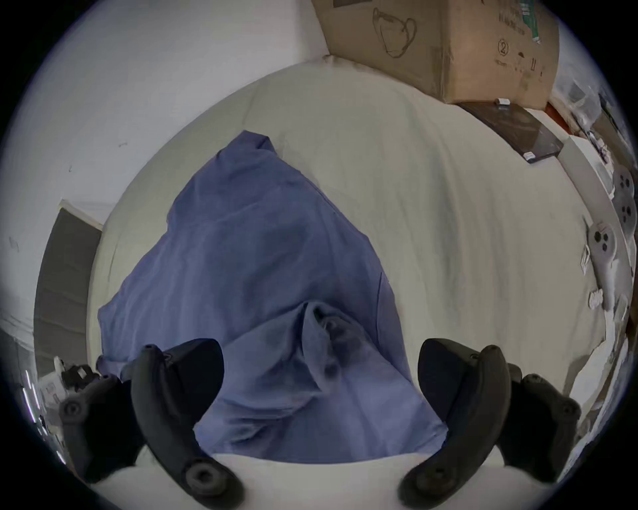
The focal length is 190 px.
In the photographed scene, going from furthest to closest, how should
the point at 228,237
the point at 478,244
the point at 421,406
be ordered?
the point at 228,237
the point at 478,244
the point at 421,406

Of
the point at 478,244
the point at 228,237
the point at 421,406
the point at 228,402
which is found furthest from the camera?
the point at 228,237

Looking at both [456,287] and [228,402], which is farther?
[228,402]

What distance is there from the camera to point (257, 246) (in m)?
0.20

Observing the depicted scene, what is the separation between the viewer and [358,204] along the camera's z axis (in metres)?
0.17

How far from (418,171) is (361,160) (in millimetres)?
64

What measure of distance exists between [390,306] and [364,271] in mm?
35

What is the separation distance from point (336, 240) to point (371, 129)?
164 mm

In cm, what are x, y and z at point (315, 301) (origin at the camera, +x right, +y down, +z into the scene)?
(-0.2, 3.6, 14.4)

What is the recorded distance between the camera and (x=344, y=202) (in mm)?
174

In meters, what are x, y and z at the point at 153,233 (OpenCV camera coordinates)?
(-0.315, -0.042, 0.268)

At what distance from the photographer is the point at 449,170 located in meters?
0.16

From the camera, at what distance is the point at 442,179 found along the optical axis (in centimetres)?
15.5

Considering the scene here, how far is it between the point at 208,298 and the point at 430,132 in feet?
1.17

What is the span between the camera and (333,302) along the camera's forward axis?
14.6cm

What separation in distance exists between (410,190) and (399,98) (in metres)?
0.21

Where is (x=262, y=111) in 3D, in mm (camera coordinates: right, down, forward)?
(-118, -299, 307)

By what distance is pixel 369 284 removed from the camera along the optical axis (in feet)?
0.47

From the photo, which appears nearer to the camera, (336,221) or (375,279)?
(375,279)

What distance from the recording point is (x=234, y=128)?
311 millimetres

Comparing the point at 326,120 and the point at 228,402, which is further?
the point at 326,120

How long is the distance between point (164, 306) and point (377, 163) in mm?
355

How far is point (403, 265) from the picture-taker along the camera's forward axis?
140 mm
